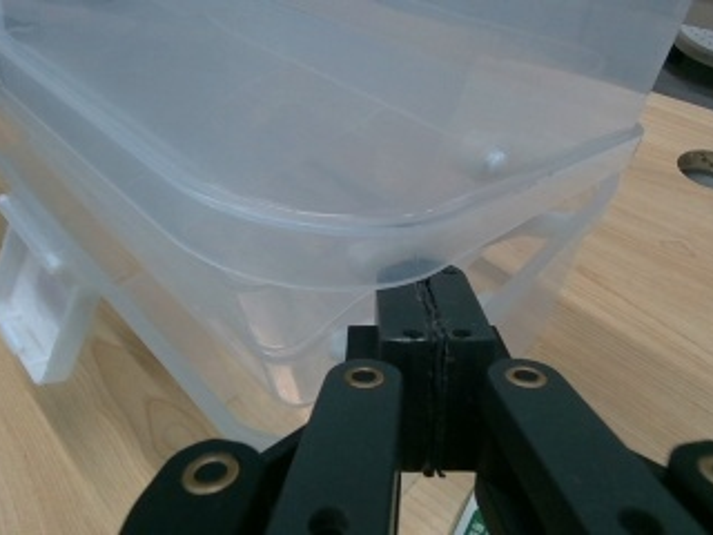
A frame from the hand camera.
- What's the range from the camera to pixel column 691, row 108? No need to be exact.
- around 16 inches
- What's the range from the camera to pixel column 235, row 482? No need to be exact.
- around 2 inches
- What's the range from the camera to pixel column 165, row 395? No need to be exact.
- around 10 inches
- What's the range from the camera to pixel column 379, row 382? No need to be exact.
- around 3 inches
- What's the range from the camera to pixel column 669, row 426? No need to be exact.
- around 9 inches
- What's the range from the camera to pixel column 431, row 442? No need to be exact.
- around 3 inches
